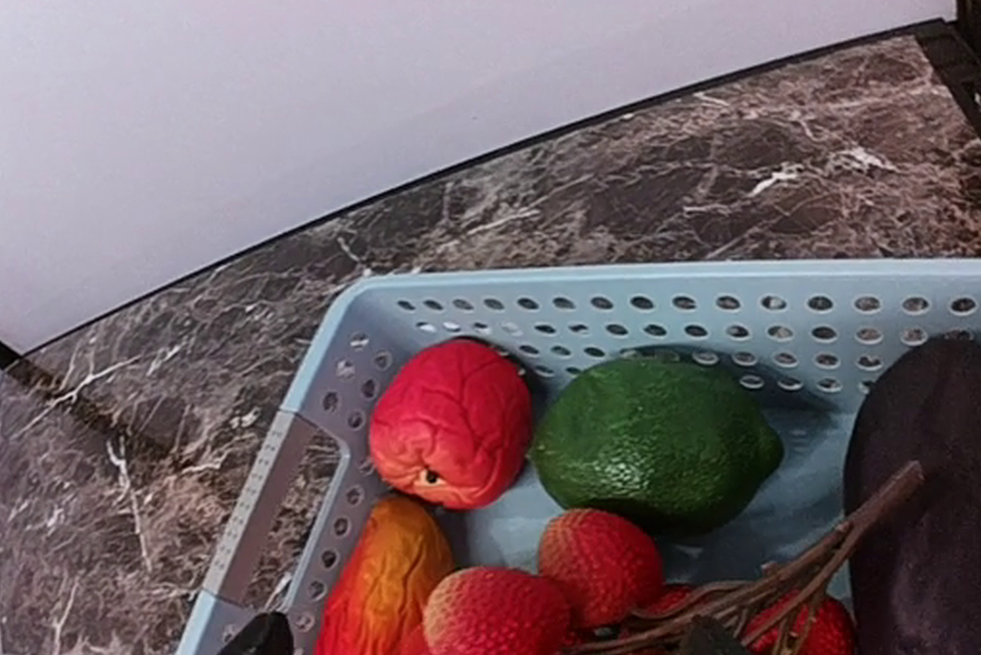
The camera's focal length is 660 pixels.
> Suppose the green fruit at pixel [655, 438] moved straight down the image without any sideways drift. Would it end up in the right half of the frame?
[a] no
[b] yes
b
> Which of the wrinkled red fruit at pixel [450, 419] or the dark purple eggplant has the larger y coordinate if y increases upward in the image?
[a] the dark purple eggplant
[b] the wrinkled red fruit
b
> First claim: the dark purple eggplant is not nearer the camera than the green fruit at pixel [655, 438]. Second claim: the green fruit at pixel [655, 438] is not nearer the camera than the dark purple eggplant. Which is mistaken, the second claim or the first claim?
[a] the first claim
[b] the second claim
a
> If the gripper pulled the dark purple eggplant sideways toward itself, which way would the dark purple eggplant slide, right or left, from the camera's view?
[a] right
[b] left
b
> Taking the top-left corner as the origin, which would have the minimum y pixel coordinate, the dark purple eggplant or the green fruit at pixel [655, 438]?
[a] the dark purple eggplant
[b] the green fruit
b
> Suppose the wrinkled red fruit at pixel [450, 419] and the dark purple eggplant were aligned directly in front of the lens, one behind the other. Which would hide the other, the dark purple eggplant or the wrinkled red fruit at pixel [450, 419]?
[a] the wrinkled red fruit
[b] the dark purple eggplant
b
